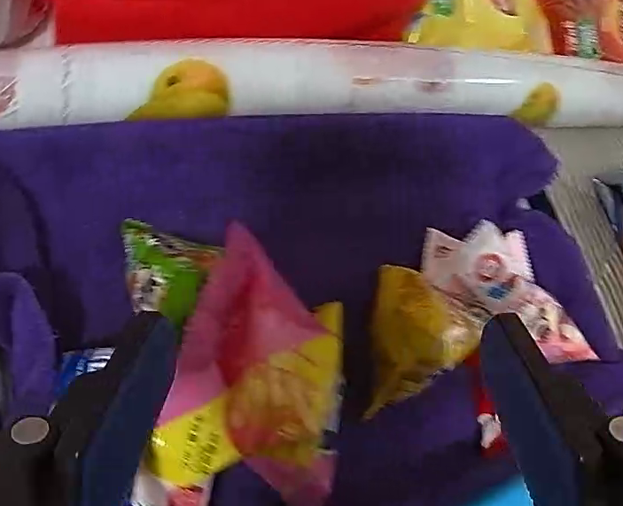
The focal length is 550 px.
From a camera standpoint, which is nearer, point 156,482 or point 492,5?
point 156,482

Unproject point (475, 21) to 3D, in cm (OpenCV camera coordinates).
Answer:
(12.2, -17.0, 36.6)

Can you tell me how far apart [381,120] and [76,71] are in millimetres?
168

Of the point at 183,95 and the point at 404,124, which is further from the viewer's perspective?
the point at 404,124

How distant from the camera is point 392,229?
1.011 feet

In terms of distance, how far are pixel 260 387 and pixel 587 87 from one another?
0.34m

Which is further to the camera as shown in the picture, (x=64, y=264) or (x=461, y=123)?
(x=461, y=123)

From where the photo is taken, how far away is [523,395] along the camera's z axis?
91mm

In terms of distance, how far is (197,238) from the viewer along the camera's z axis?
267 millimetres

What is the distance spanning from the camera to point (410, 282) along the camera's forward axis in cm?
25.6

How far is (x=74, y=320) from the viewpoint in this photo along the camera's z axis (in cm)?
22.8

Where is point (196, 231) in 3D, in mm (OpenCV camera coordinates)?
(-57, -10, 268)

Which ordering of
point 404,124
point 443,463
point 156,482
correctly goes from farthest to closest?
point 404,124 → point 443,463 → point 156,482

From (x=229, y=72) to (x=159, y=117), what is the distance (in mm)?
40

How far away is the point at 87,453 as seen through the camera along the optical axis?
7.5 centimetres

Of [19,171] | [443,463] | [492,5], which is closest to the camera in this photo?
[19,171]

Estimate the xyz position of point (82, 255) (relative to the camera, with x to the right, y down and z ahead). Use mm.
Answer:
(-107, 4, 241)

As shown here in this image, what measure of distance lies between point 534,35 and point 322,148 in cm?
24.7

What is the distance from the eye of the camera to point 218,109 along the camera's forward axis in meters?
0.26

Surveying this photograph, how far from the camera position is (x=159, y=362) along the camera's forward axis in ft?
0.35

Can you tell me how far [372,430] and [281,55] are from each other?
192 millimetres

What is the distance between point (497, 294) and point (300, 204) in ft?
0.38

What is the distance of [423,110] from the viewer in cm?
31.1
